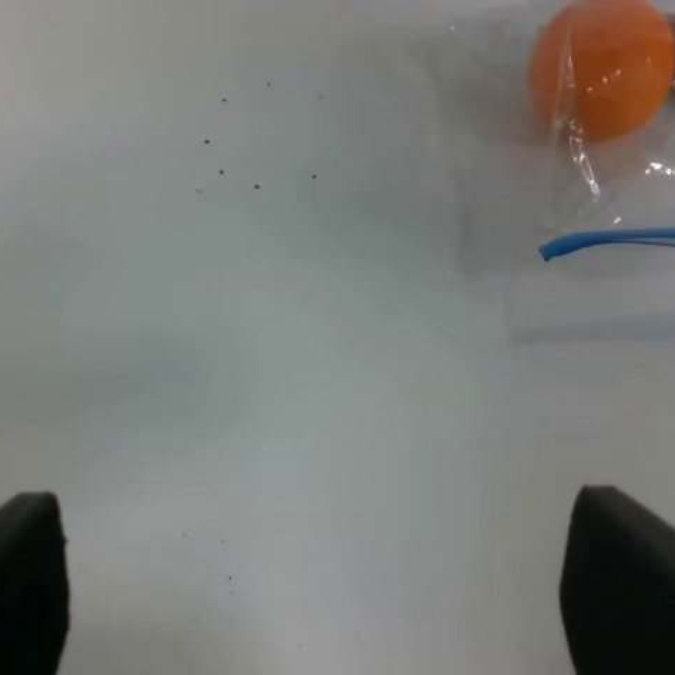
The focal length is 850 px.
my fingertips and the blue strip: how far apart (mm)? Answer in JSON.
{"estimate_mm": 407}
